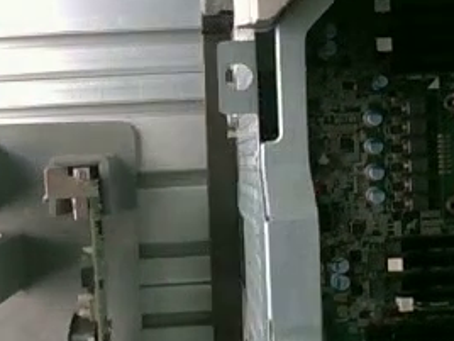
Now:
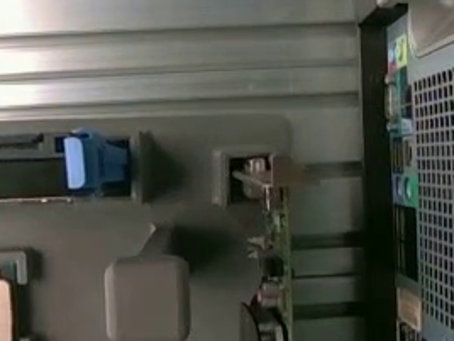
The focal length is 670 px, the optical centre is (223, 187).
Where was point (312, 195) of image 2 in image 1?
[165, 203]
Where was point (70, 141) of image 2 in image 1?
out of view
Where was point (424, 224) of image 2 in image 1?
[245, 234]
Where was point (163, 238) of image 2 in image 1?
out of view
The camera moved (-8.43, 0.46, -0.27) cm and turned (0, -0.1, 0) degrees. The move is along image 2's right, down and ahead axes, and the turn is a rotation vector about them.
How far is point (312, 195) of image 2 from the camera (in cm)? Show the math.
Match in image 1: (165, 203)
Lens distortion: small
Without the rotation = (165, 203) rotated by (0, 0.1, 0) degrees = (166, 203)
Parallax in x = 166 - 312 = -146 px
Pixels from centre = 166 - 223 = -57 px
Depth = (focal length · move right - pixels from centre · move ahead) / parallax = (670 · (-8.43) - (-57) · (-0.27)) / (-146) = (-5648.1 - 15.39) / (-146) = -5663.49 / (-146) = 38.8 cm
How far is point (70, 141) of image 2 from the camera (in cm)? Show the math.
Match in image 1: out of view, so can't triangulate
Estimated depth ≈ 21.2 cm
